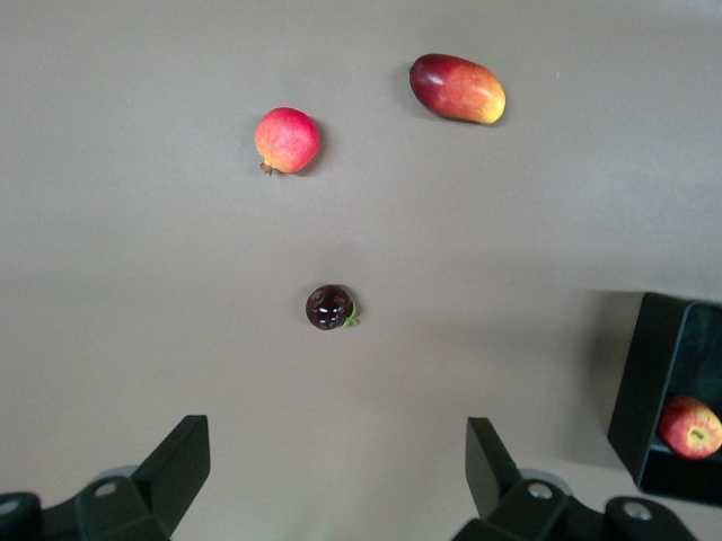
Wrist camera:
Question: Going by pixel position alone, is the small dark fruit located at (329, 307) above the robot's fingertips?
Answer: yes

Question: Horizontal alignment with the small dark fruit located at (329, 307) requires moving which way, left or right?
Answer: left

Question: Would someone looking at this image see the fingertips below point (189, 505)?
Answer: no

